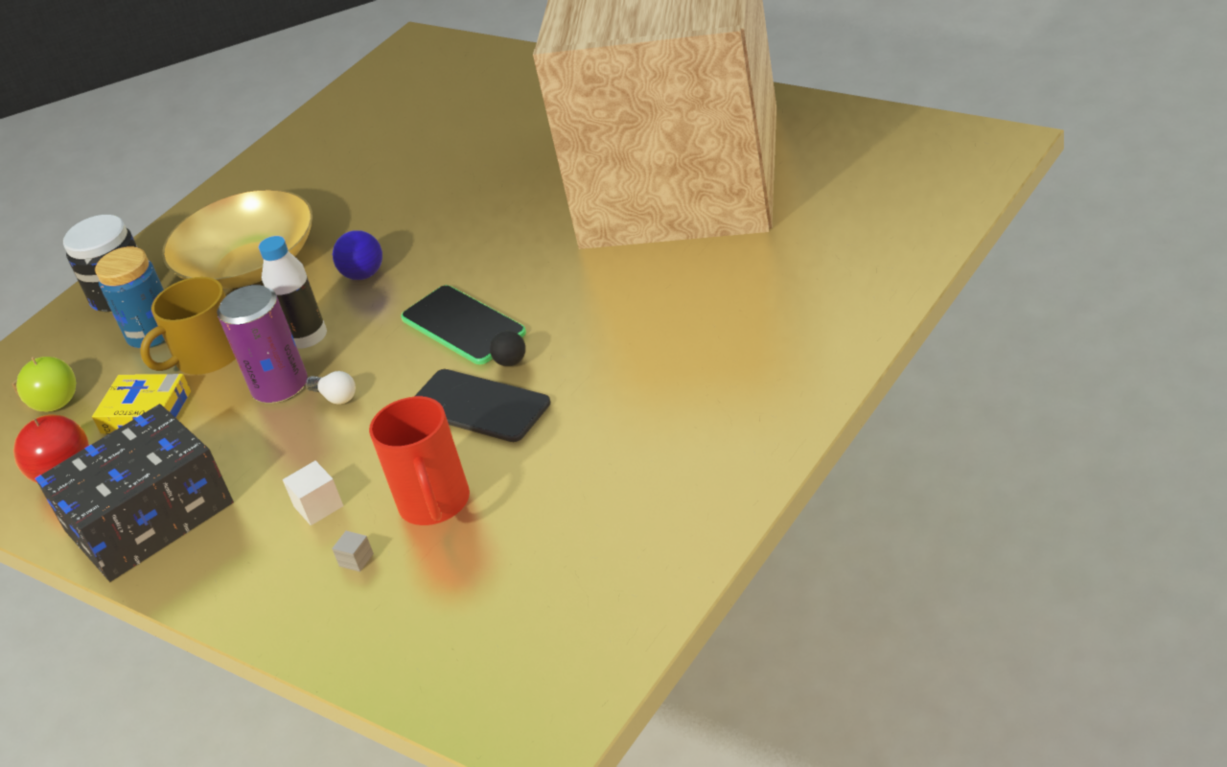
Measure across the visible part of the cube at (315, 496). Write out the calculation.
Actual span ≈ 5.2 cm
Edges: (300, 470), (326, 515)
Span in the image = √((326 - 300)² + (515 - 470)²) = 52 px
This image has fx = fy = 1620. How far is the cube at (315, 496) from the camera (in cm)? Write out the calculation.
Distance = focal length × actual span / span in the image = 1620 × 5.2 / 52 = 162.0 cm
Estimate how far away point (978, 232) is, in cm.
181.1
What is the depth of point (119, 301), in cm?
187.7
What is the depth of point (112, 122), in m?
3.95
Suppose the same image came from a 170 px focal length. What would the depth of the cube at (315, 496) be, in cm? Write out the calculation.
Distance = focal length × actual span / span in the image = 170 × 5.2 / 52 = 17.0 cm
